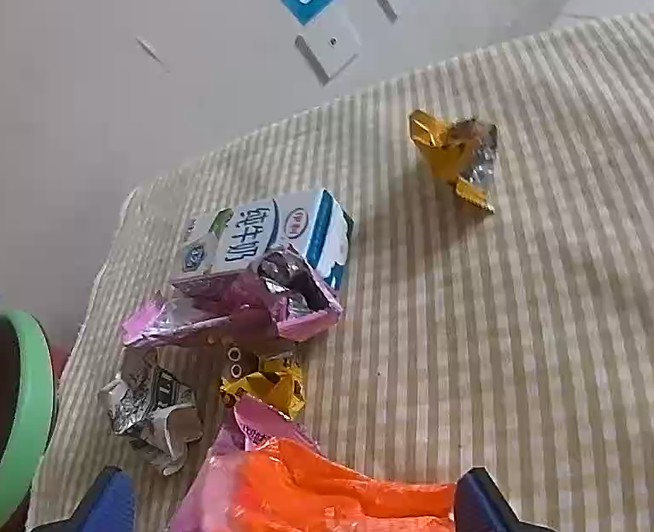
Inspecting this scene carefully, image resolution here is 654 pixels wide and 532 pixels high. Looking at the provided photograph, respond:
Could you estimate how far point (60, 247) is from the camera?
59.1 centimetres

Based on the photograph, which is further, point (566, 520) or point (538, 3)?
point (538, 3)

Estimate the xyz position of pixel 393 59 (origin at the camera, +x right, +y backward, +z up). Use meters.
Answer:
(0.114, -0.838, 0.351)

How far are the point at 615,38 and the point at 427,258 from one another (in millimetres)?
217

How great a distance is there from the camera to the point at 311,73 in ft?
2.458

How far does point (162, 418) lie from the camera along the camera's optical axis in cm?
26.6

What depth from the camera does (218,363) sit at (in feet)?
1.039

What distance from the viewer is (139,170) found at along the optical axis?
633mm

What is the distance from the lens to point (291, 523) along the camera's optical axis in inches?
6.27

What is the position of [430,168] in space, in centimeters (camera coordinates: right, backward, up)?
(6.3, -31.5, 6.0)

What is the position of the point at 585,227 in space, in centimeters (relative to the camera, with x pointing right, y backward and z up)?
(12.8, -24.0, 2.3)

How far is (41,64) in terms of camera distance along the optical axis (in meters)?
0.510

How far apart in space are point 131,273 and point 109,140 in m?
0.243

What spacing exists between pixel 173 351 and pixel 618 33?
384mm

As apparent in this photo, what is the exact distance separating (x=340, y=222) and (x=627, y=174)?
0.164 metres

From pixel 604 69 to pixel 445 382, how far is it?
0.231 metres

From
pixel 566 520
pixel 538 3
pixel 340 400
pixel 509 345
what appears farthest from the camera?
pixel 538 3

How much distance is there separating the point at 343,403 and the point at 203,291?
0.392ft

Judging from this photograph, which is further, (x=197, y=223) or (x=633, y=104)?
(x=197, y=223)

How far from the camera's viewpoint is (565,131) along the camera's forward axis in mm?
281

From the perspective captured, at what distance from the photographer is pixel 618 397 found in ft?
0.611

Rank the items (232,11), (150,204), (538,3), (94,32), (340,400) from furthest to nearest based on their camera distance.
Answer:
1. (538,3)
2. (232,11)
3. (94,32)
4. (150,204)
5. (340,400)

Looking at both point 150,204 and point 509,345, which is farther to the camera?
point 150,204
